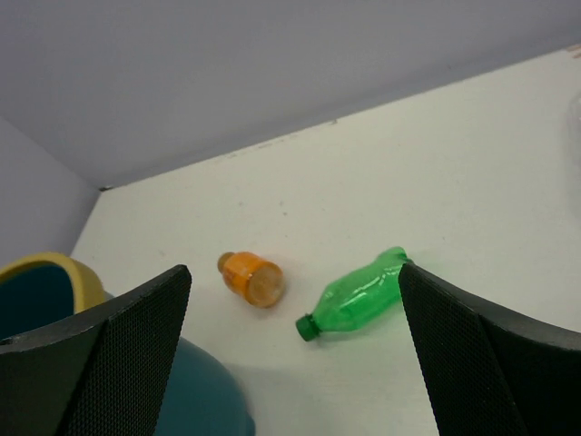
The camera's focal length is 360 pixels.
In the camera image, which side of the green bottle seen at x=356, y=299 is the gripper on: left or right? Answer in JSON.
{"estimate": "left"}
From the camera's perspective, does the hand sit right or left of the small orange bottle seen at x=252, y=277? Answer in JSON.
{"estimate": "right"}
